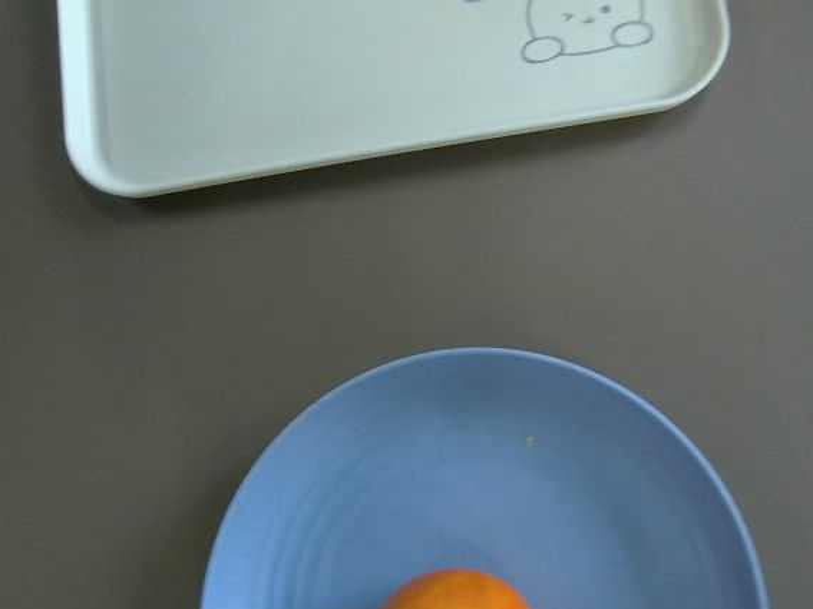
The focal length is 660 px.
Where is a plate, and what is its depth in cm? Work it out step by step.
Location: (509, 464)
Endpoints: (225, 518), (740, 518)
Size in the image = 740 - 225 = 515 px
Real size ≈ 20.9 cm
Depth = focal length * real size / size in the image = 660 * 20.9 / 515 = 26.8 cm
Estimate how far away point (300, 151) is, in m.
0.315
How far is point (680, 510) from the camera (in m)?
0.275
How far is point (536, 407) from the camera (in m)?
0.286
